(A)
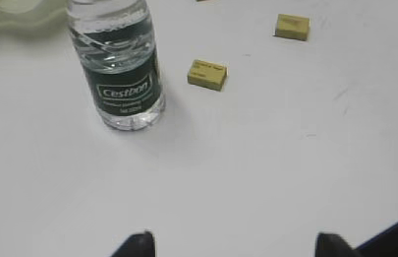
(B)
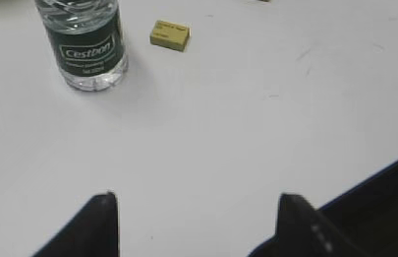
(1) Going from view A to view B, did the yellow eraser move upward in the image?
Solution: yes
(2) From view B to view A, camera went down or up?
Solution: up
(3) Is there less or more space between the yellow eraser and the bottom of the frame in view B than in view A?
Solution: more
